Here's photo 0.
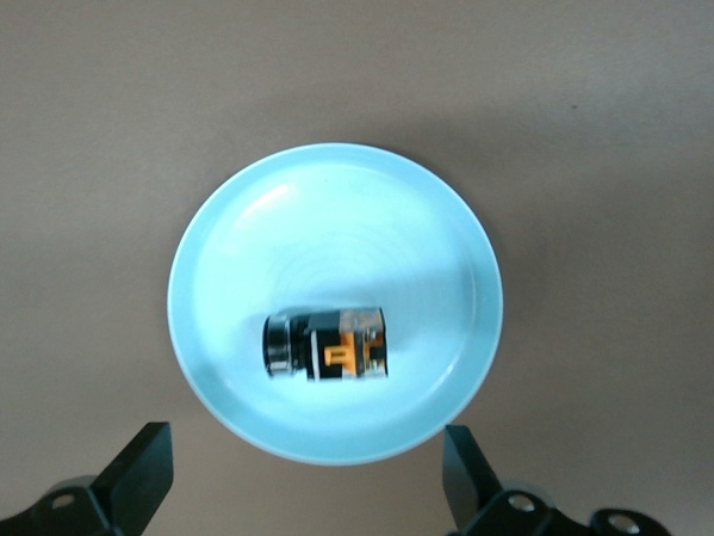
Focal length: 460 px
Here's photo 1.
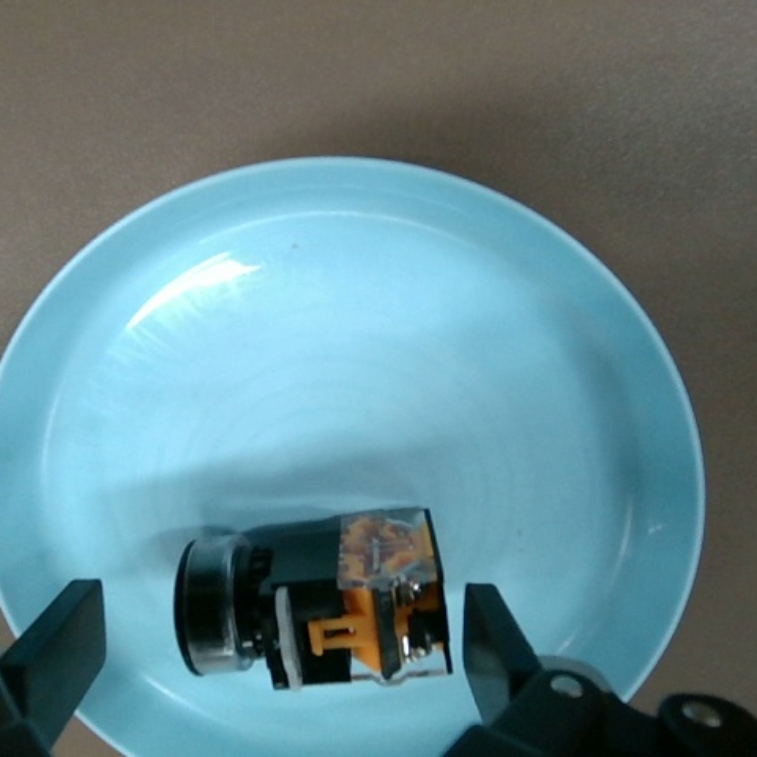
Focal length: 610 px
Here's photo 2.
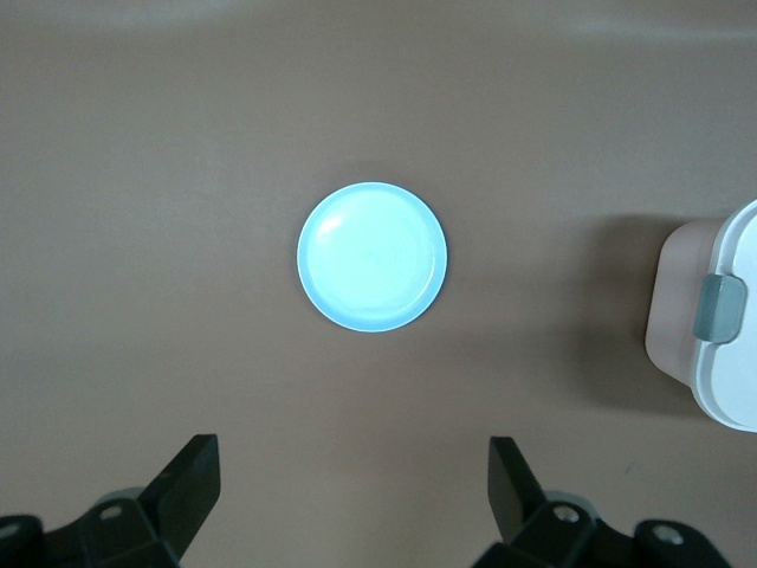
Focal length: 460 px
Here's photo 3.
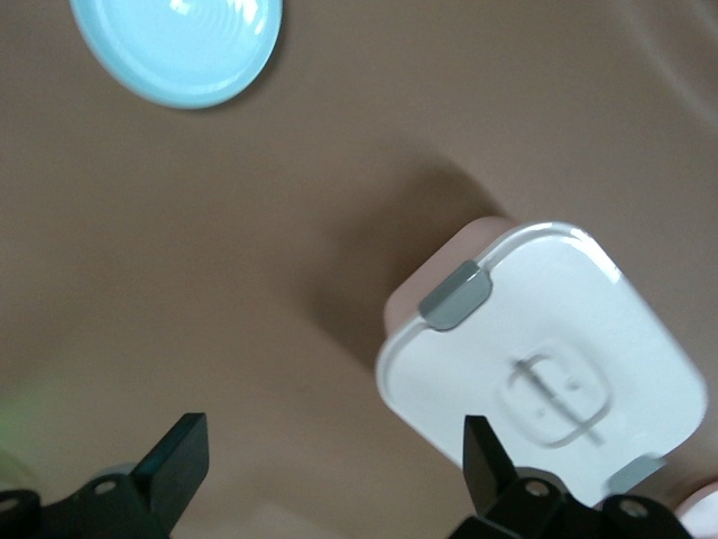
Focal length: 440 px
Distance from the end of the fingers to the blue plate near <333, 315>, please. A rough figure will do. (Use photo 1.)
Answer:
It's 0.08 m.
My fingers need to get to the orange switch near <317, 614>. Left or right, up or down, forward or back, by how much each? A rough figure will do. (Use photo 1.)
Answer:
0.01 m to the right, 0.01 m up and 0.02 m back in the hand's frame.
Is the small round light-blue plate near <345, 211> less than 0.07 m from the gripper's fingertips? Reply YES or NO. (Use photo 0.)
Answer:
NO
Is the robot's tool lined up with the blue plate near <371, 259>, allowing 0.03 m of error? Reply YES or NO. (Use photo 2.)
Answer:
NO
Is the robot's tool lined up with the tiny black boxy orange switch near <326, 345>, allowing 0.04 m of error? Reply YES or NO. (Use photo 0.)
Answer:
YES
